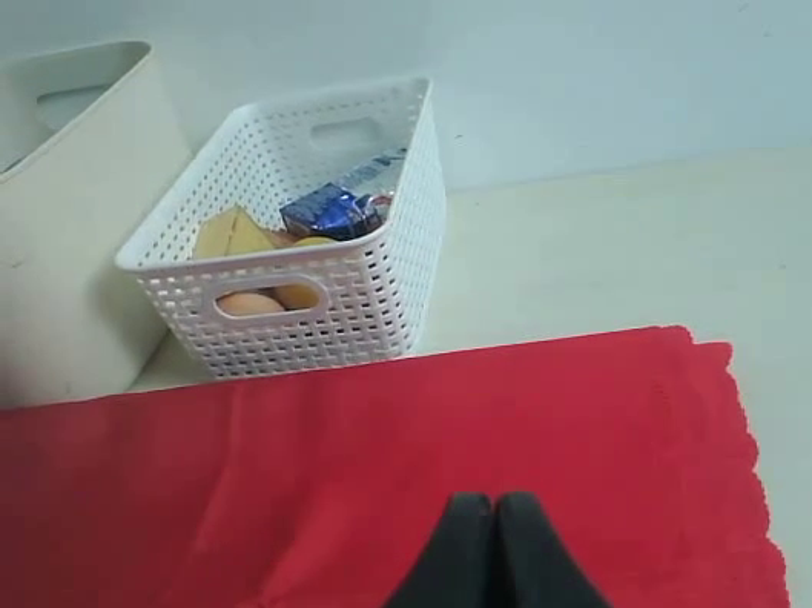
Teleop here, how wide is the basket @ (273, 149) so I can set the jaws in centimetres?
20.5
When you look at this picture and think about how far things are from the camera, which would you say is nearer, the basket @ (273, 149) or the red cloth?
red cloth
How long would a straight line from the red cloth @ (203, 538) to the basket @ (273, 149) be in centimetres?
31.5
